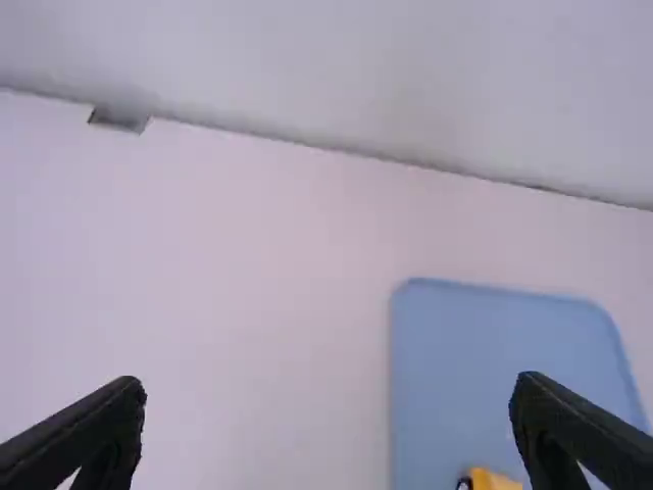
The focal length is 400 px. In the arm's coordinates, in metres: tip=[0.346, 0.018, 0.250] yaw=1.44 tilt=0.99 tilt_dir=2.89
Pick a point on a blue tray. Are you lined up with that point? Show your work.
Blue tray: at (469, 351)
Spot straight below the gripper: (270, 459)
Offset right in the picture ≈ 0.203 m
Offset up in the picture ≈ 0.102 m
Picture right, in the arm's axes = (cos(yaw), sin(yaw)) = (cos(1.44), sin(1.44)) = (0.130, 0.991)
Picture up, in the arm's axes = (-sin(yaw), cos(yaw)) = (-0.991, 0.130)
Move = offset right × picture right + offset up × picture up = 0.203 × (0.130, 0.991) + 0.102 × (-0.991, 0.130) = (-0.075, 0.214) m
New position = tip + move = (0.346, 0.018) + (-0.075, 0.214) = (0.271, 0.232) m
Distance to move = √((-0.075)² + 0.214²) = 0.227 m
Lined up (within 0.02 m)? 0.227 ≥ 0.02, so no
